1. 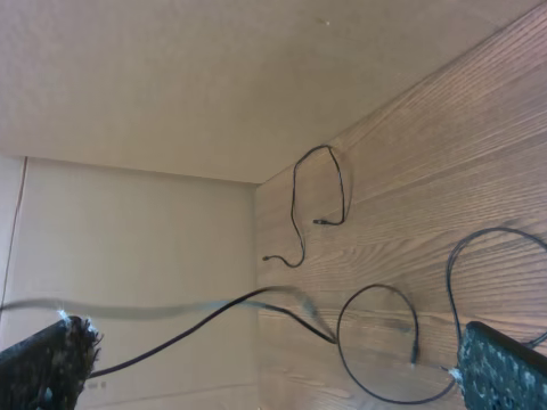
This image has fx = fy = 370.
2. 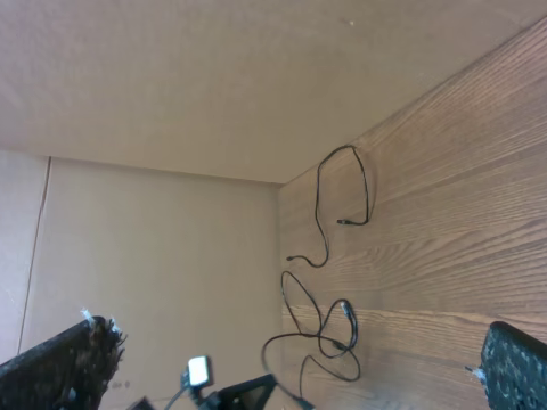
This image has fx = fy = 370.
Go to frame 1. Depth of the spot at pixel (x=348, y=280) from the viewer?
75cm
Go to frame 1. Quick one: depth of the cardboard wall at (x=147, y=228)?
104cm
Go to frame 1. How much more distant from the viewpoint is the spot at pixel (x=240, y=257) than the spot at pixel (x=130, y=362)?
19cm
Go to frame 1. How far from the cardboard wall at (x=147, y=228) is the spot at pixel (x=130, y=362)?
35cm
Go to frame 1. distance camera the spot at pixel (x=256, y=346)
114cm
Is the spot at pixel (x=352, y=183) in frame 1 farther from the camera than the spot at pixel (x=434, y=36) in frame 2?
yep
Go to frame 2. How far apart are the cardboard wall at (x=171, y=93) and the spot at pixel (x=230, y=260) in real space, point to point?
61cm
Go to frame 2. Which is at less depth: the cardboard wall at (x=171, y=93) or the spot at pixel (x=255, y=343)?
the cardboard wall at (x=171, y=93)
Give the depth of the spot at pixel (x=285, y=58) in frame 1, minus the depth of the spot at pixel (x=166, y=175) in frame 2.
-59cm
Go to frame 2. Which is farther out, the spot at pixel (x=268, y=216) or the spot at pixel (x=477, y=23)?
the spot at pixel (x=268, y=216)
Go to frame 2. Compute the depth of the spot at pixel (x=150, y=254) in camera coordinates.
107cm
